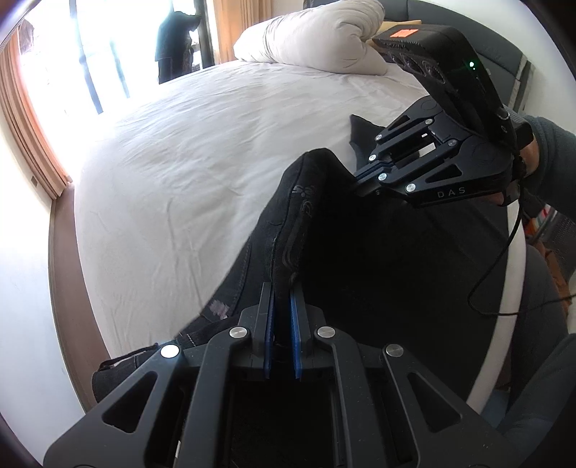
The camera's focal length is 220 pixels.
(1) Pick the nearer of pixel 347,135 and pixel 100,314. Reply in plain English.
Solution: It's pixel 100,314.
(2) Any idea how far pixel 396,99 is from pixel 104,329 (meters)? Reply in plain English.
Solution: Just about 0.899 m.
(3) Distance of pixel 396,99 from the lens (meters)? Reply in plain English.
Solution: Maybe 0.568 m.
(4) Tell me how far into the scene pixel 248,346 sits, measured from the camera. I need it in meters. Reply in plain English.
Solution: Maybe 0.072 m.
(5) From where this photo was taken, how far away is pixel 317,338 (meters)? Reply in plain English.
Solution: About 0.071 m from the camera.
